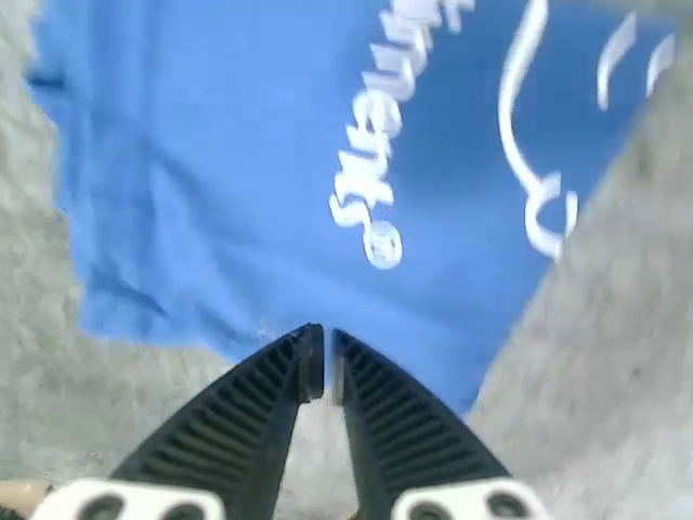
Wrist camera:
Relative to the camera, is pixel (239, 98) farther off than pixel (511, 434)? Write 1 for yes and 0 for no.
0
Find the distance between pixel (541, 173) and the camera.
approximately 17.4 centimeters
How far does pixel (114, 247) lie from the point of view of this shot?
approximately 19.0 centimeters
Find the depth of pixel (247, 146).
approximately 17.1 centimeters
